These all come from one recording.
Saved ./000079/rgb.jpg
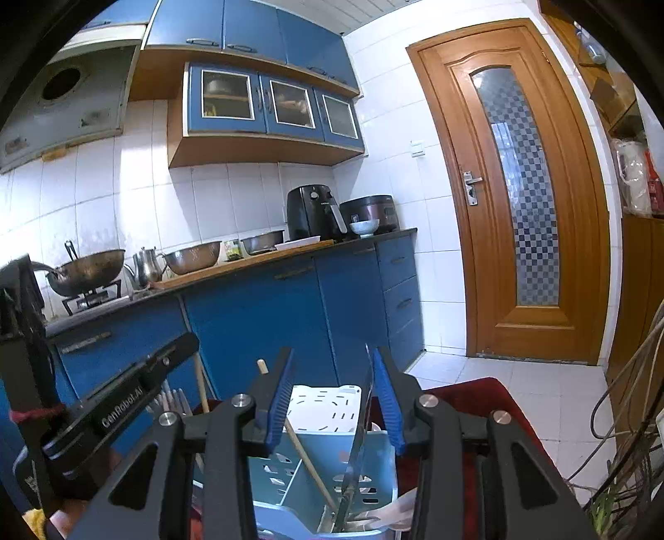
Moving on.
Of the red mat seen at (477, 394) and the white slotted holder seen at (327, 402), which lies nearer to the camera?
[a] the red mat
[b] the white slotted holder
b
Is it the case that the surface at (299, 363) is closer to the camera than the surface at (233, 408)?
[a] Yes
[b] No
b
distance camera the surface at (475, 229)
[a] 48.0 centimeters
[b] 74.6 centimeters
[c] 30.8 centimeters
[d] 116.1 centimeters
d
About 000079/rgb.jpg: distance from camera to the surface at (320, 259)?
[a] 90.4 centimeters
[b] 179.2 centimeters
a
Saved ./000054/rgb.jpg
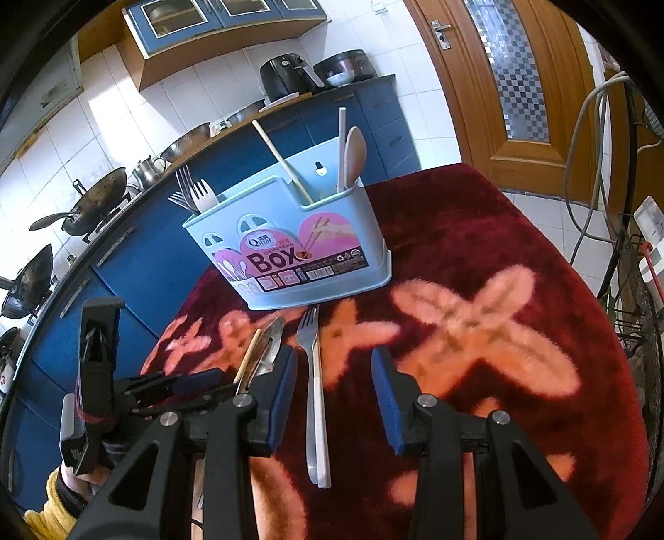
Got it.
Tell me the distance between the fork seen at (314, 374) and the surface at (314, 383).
0.8 centimeters
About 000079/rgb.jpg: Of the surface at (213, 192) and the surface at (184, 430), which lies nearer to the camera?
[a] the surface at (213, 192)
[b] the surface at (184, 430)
b
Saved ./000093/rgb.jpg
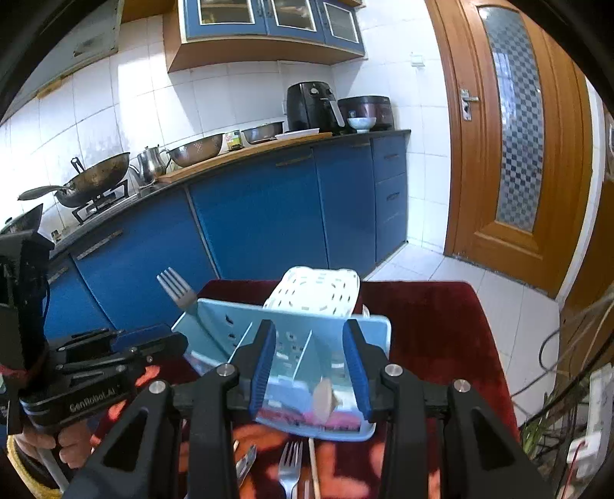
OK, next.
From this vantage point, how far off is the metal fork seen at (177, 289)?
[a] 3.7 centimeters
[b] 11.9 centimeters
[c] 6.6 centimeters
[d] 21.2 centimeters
d
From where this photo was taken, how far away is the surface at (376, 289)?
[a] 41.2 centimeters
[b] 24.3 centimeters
a
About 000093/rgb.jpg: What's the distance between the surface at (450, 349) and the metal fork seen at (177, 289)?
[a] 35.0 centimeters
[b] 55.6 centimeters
a
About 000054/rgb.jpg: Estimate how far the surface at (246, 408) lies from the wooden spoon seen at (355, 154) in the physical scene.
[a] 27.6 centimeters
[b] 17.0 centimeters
b
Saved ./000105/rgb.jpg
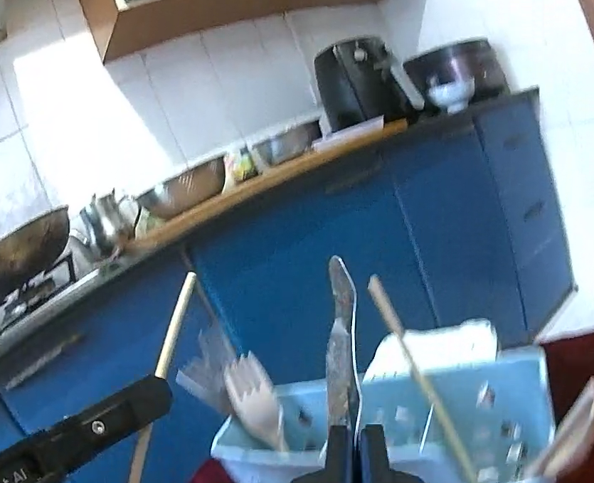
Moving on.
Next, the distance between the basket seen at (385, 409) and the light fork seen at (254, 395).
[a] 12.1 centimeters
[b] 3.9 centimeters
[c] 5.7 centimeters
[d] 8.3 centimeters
d
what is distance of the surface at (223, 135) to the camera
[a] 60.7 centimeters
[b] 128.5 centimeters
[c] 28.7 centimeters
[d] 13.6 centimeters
b
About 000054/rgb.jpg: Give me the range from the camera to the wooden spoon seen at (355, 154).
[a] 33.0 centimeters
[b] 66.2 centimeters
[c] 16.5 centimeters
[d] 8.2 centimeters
c
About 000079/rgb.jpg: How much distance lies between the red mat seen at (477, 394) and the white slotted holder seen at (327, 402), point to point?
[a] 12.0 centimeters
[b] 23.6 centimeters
b
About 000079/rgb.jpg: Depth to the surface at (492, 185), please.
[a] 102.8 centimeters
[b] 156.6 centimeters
a
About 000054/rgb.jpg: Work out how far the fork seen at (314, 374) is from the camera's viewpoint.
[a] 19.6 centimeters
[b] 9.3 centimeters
a
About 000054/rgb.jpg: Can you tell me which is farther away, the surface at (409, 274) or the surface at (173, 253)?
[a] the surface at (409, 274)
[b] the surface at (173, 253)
b
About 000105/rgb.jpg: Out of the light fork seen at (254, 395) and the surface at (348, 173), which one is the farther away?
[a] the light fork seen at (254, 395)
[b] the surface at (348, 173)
b
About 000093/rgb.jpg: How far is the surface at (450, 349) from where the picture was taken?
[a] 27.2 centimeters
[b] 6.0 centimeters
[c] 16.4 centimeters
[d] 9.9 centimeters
a
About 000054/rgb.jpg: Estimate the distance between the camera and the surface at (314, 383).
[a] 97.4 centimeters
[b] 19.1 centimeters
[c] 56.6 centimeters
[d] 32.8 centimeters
b
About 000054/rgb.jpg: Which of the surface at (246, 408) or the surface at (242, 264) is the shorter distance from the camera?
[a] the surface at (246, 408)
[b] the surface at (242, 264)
a
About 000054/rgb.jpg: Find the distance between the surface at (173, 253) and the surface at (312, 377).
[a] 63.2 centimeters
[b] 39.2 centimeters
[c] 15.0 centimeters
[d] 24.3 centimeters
a
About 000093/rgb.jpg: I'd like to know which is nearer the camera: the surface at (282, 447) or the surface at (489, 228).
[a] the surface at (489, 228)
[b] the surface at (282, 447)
b
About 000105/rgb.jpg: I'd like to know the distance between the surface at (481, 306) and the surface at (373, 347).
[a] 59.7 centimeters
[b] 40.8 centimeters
b
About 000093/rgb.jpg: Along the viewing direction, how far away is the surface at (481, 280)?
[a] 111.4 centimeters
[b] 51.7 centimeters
a
